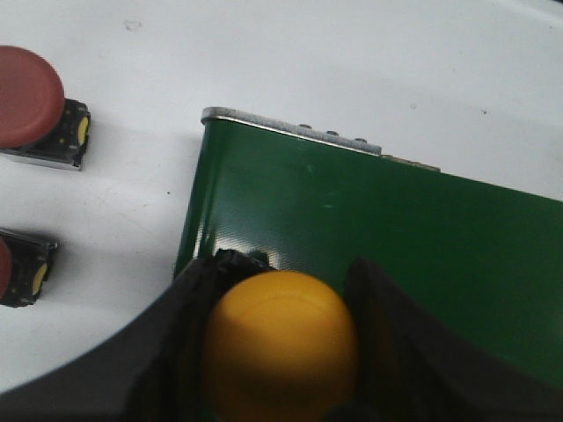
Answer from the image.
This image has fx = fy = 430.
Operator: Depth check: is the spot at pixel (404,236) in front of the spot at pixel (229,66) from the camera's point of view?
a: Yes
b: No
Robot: a
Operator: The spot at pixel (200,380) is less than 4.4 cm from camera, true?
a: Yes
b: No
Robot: b
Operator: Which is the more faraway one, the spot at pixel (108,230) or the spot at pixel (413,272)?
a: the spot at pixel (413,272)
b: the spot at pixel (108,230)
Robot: b
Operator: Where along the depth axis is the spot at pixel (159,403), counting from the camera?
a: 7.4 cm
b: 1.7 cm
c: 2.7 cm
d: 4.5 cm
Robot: a
